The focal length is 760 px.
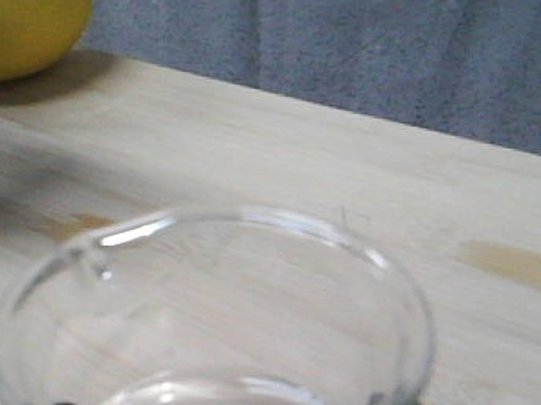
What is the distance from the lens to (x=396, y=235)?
0.699 feet

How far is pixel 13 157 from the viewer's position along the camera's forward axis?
9.89 inches

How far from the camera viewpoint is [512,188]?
23.8cm

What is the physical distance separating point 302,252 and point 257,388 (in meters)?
0.052

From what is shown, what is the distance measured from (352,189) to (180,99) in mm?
94

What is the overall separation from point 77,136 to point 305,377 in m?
0.150

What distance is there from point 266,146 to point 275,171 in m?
0.019

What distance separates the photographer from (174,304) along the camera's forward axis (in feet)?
0.492

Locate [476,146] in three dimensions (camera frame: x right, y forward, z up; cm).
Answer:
(6.9, 26.4, 1.9)

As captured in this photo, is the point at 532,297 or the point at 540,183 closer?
the point at 532,297

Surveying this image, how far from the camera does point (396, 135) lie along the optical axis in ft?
0.893

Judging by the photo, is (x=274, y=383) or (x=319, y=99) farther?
(x=319, y=99)

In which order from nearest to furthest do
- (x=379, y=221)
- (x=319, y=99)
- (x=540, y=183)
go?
(x=379, y=221) → (x=540, y=183) → (x=319, y=99)

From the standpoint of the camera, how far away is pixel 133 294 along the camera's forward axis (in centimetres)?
14.1

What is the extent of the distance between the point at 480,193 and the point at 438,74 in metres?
0.156

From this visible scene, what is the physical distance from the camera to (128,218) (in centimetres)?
21.9

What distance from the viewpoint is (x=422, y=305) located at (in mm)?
182

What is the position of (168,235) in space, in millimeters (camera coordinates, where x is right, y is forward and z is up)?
(-23, 169, -7)

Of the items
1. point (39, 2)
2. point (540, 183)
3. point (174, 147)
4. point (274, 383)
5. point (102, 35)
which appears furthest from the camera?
point (102, 35)

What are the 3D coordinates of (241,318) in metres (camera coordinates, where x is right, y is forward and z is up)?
(-0.006, 0.156, -0.024)

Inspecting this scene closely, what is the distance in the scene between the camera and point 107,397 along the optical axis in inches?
5.10

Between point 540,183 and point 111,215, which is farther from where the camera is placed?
point 540,183
